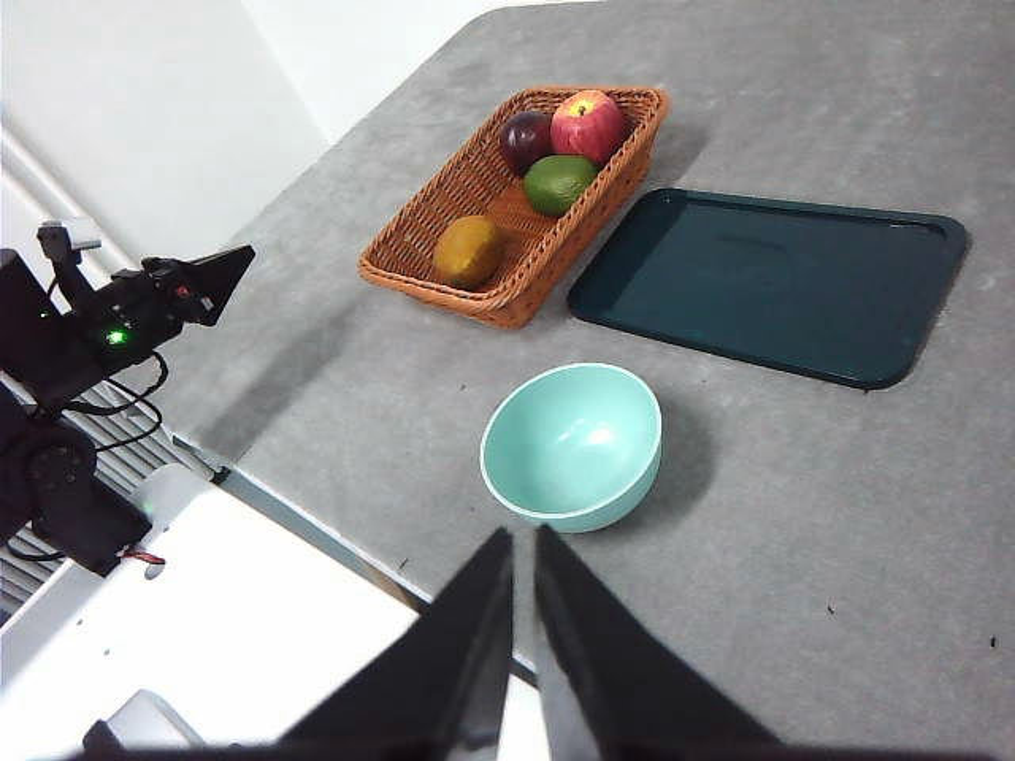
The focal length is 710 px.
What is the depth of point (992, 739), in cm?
32.4
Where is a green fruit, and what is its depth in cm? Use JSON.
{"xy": [555, 181], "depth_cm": 63.9}
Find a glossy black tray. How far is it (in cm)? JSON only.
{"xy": [809, 289], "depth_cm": 52.7}
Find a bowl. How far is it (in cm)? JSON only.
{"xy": [573, 444], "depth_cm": 50.5}
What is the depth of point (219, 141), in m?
1.548
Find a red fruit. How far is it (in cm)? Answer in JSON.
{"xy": [590, 126], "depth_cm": 64.7}
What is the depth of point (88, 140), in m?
1.364
